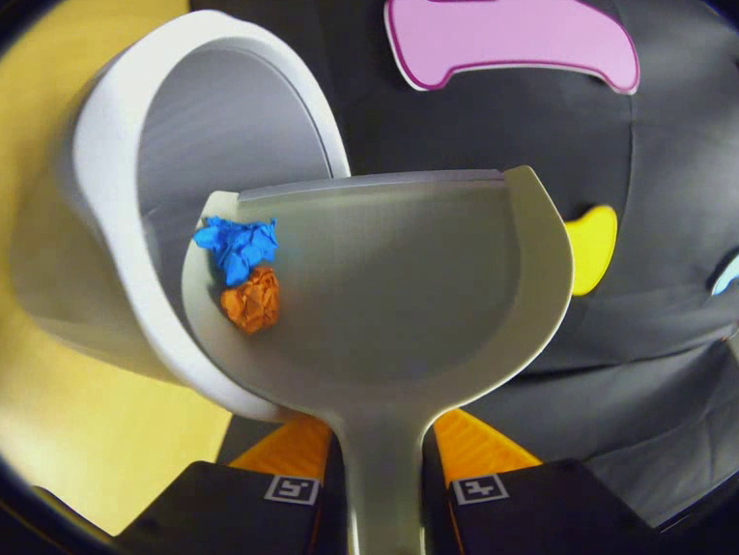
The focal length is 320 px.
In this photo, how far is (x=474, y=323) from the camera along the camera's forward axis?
15.5cm

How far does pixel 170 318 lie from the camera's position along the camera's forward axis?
0.08 metres

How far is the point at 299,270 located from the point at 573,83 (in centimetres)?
38.9

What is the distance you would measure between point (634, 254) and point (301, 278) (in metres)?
0.49

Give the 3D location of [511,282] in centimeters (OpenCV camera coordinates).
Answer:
(7.8, 0.4, 15.7)

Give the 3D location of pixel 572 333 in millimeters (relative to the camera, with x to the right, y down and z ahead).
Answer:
(371, 121, 472)

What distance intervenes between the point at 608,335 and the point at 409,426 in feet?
1.88

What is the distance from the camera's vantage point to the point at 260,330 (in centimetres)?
16.5

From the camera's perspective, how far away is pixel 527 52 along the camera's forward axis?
0.23 metres

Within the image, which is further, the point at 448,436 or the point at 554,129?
the point at 554,129

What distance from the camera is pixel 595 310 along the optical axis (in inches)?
17.09

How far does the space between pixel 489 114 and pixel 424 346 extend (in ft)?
1.07

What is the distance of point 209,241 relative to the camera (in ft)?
0.52

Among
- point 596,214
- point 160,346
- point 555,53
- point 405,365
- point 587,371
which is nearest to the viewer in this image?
point 160,346

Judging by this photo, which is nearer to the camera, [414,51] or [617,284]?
[414,51]

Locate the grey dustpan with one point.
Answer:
(400, 295)

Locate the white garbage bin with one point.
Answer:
(216,130)

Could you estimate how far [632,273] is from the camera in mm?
374

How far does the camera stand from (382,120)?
13.90 inches

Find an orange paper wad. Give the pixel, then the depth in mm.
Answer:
[251, 300], 160 mm

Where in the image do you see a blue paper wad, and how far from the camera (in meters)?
(238, 247), 0.163 meters
